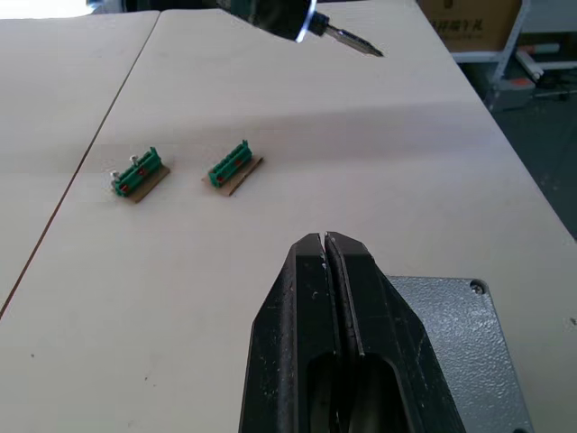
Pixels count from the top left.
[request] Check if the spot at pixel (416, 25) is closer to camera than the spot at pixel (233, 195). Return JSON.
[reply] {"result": false}
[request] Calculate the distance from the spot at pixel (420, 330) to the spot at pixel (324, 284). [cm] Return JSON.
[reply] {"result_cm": 2}
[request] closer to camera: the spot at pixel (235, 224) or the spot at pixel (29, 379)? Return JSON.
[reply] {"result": "spot at pixel (29, 379)"}
